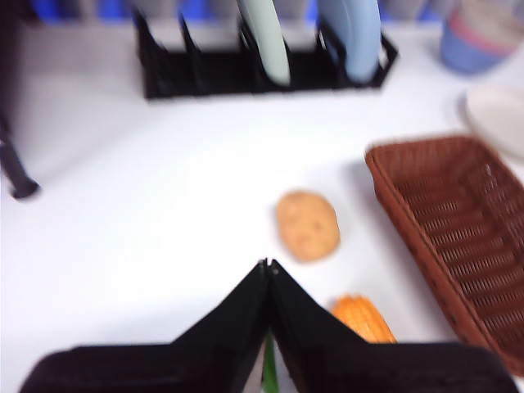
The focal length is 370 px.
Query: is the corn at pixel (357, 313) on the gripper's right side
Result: yes
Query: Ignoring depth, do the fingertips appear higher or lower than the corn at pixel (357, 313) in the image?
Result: higher
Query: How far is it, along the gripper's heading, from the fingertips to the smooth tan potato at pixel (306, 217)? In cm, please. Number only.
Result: 24.3
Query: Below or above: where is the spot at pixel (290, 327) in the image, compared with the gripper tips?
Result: below
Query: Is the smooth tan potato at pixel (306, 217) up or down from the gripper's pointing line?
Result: down
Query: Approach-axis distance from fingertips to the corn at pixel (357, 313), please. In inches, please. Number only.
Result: 6.6
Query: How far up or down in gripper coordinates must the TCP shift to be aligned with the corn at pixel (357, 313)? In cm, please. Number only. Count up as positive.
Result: -14.8
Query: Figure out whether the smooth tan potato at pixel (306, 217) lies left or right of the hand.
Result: right
